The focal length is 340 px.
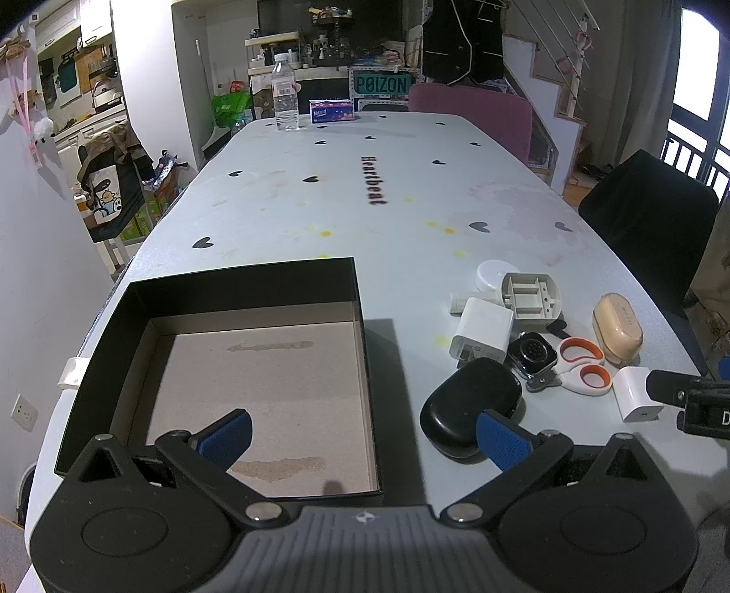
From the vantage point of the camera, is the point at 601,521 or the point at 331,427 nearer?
the point at 601,521

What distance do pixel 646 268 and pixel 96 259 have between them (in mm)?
1953

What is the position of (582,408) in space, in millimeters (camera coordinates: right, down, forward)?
(181, 63, 235)

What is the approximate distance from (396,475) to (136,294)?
254 millimetres

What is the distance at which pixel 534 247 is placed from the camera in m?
0.394

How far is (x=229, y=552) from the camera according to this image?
4.6 centimetres

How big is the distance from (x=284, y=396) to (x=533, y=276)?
0.817 ft

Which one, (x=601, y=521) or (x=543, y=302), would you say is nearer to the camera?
(x=601, y=521)

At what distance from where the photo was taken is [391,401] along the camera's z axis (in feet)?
0.811

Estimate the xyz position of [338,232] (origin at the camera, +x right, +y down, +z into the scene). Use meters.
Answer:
(-0.032, -0.123, 0.406)

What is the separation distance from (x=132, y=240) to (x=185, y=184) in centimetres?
51.6

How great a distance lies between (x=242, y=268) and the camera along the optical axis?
245mm

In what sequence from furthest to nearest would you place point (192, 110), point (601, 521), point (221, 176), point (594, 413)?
point (192, 110), point (221, 176), point (594, 413), point (601, 521)

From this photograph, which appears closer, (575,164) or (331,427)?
(331,427)

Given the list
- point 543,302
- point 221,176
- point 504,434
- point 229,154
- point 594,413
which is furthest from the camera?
point 229,154

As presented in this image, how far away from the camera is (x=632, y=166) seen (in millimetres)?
655

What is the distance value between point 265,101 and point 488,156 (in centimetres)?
166.9

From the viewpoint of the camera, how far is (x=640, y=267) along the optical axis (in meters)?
0.755

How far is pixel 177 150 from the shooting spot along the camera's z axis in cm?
170.7

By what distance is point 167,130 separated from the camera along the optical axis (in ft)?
5.206

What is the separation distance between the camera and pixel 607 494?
0.054 m

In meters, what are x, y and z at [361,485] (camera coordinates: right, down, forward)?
(-0.002, 0.098, 0.202)

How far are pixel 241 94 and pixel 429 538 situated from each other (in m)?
2.496
